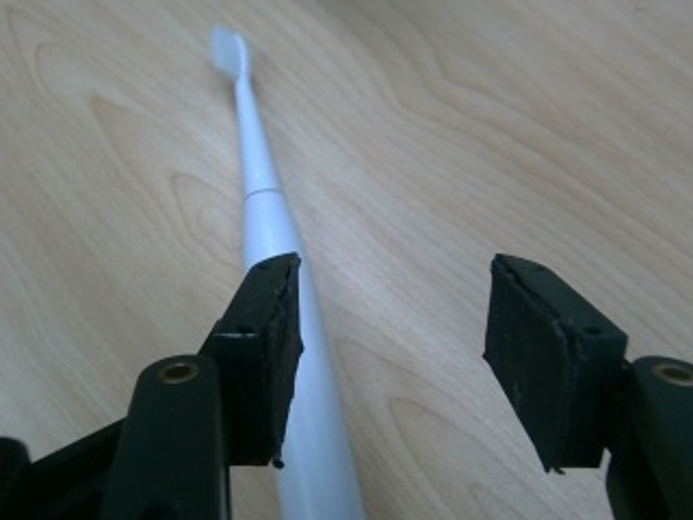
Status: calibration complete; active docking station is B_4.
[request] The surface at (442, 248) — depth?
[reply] approximately 18 cm
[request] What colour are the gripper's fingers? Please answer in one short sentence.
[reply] The gripper's fingers are black.
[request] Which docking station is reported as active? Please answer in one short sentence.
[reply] The active docking station is B_4.
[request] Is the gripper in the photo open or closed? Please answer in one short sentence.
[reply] The gripper is open.
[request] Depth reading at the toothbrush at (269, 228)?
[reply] approximately 17 cm
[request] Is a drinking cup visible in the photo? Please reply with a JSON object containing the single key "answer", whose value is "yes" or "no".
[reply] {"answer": "no"}
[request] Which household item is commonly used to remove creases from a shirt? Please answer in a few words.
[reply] A clothes iron
